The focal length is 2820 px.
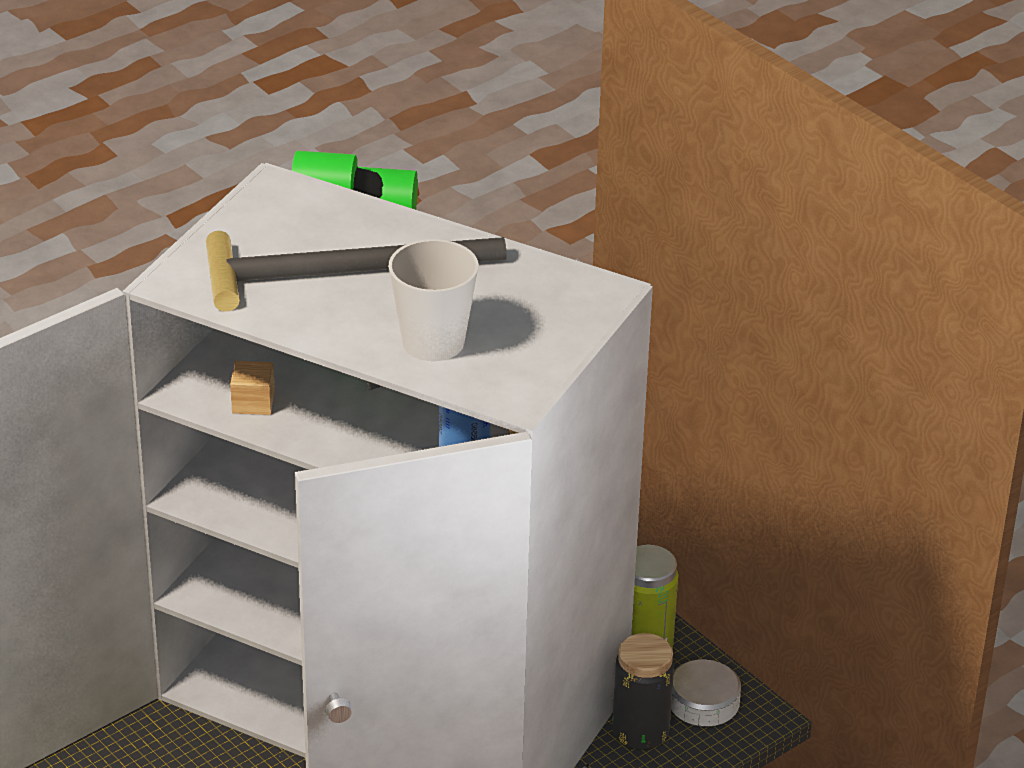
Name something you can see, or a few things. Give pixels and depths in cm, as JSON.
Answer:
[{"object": "cup", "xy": [433, 296], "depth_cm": 280.8}, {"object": "jar", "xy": [643, 691], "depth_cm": 320.8}]

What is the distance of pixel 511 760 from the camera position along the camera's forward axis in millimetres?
3048

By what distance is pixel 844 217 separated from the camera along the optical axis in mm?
3374

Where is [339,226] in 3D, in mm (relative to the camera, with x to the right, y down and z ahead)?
(-187, -171, 3060)

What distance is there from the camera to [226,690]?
3.325 metres

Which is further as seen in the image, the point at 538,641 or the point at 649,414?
the point at 649,414

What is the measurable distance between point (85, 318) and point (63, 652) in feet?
1.452

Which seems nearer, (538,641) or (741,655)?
(538,641)

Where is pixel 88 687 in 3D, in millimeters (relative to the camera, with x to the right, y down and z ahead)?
(-485, 348, 3230)

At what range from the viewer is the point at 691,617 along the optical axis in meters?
3.988

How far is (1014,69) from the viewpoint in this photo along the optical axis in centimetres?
573.1

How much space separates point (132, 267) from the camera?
16.836ft

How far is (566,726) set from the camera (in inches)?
124.99

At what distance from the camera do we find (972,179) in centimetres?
318.3

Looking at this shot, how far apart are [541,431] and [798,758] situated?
4.108ft

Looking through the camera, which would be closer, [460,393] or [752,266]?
[460,393]

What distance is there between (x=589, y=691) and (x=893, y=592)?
1.810ft

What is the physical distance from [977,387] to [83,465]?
3.422 ft
